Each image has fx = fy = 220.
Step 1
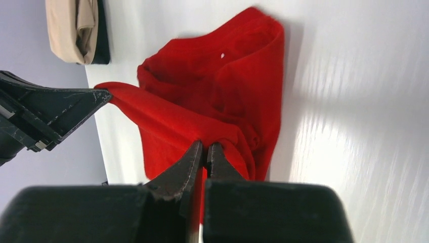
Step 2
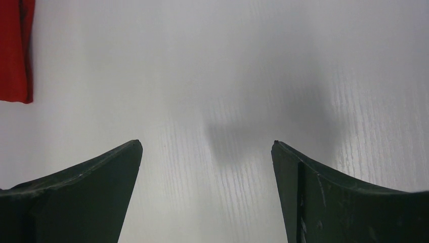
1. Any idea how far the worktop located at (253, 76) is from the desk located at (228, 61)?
My estimate is 2.6 centimetres.
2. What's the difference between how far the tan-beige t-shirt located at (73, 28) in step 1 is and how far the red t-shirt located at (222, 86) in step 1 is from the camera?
About 18.7 centimetres.
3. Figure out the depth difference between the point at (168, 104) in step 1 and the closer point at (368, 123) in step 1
5.4 centimetres, approximately.
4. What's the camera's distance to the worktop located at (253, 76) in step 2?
Close to 17.7 centimetres.
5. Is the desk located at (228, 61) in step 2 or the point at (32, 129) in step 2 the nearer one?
Looks like the desk located at (228, 61) in step 2.
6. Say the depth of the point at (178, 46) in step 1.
25.6 centimetres from the camera.
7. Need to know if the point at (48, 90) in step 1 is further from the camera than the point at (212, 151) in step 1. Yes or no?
yes
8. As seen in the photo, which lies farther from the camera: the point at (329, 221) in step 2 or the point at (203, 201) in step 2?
The point at (203, 201) in step 2, by depth.
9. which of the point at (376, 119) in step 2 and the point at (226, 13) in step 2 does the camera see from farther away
The point at (226, 13) in step 2 sits farther back.
